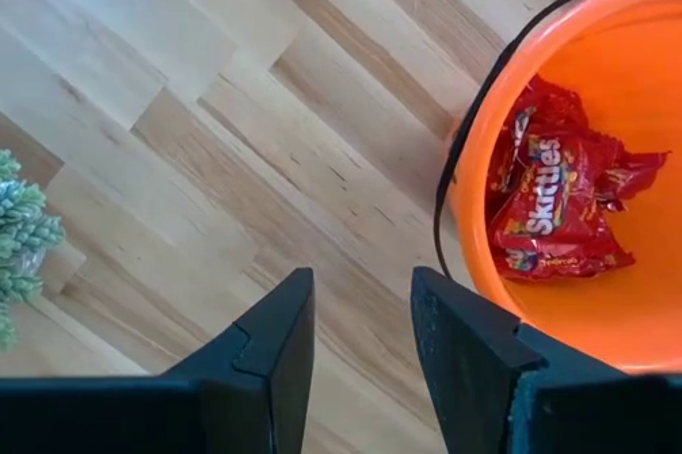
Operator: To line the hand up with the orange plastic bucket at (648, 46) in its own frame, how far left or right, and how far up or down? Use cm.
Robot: Right: 14.5 cm, up: 5.6 cm.
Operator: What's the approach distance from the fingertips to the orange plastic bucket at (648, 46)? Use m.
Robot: 0.129 m.
